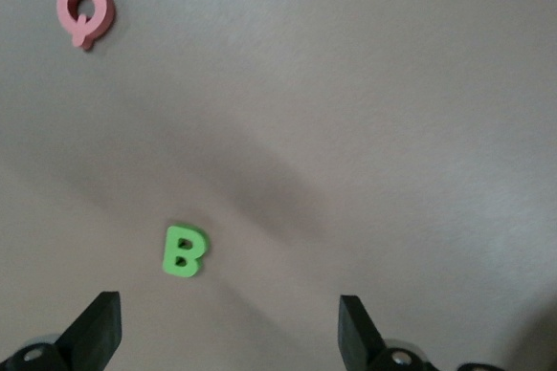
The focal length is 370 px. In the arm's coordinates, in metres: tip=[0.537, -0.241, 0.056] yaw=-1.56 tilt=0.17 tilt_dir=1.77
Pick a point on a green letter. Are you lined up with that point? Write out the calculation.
Green letter: pixel (186, 240)
Spot straight below the gripper: (254, 261)
Error right in the picture: about -0.043 m
Error up in the picture: about 0.012 m
Picture right, in the arm's axes = (cos(yaw), sin(yaw)) = (cos(-1.56), sin(-1.56)) = (0.011, -1.000)
Picture up, in the arm's axes = (-sin(yaw), cos(yaw)) = (1.000, 0.011)
Move = error right * picture right + error up * picture up = -0.043 * (0.011, -1.000) + 0.012 * (1.000, 0.011) = (0.012, 0.043) m
Goal = tip + move = (0.537, -0.241) + (0.012, 0.043) = (0.549, -0.198) m
Length of the move = sqrt(0.012^2 + 0.043^2) = 0.045 m
Lined up (within 0.02 m)? 0.045 >= 0.02, so no
